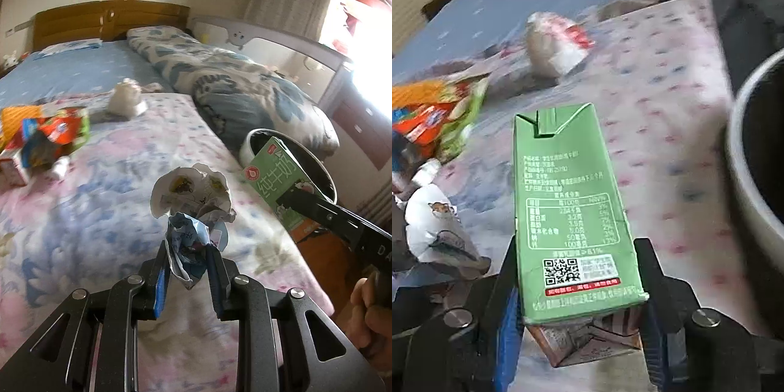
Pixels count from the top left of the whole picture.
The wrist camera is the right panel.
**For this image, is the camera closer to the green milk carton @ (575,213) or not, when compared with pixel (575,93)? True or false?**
True.

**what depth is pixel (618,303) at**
9 cm.

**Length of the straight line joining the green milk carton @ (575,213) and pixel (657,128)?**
16 cm.

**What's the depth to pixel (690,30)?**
33 cm.

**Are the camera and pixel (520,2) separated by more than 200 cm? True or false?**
False.

